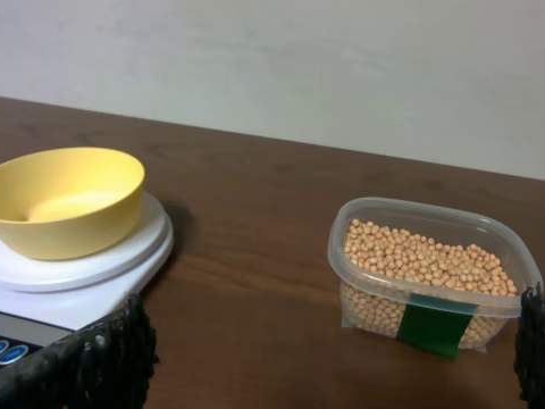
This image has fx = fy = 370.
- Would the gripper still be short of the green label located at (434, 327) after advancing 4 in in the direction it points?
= Yep
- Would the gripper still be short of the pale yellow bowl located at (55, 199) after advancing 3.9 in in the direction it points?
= Yep
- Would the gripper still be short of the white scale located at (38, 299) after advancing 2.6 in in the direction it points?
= Yep
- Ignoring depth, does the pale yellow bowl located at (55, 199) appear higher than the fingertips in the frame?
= Yep
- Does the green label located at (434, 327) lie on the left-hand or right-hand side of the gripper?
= right
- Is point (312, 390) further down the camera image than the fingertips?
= Yep
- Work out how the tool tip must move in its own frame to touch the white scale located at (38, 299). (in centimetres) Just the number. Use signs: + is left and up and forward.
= [20.7, -9.9, 13.3]
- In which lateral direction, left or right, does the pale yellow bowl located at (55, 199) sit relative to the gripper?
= left
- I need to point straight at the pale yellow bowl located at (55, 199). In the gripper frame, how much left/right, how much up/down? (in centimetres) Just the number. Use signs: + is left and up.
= [23.7, -5.7]
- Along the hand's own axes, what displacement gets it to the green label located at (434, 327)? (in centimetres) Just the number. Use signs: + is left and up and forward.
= [-7.6, -12.1, 13.2]
